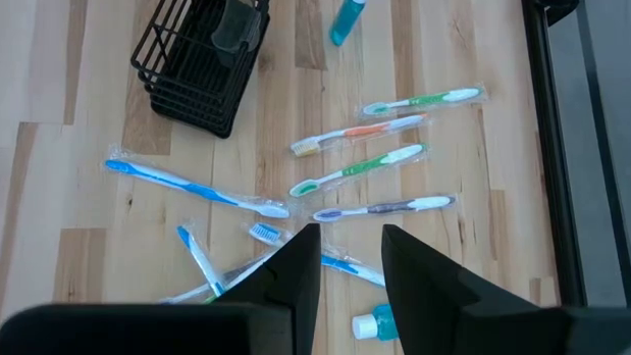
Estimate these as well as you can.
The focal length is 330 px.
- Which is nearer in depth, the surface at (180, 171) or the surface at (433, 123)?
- the surface at (180, 171)
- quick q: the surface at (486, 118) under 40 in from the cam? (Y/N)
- Y
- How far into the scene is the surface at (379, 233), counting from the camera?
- 15.1 in
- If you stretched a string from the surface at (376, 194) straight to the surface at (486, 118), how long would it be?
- 7.9 in
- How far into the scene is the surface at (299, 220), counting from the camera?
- 14.3 in
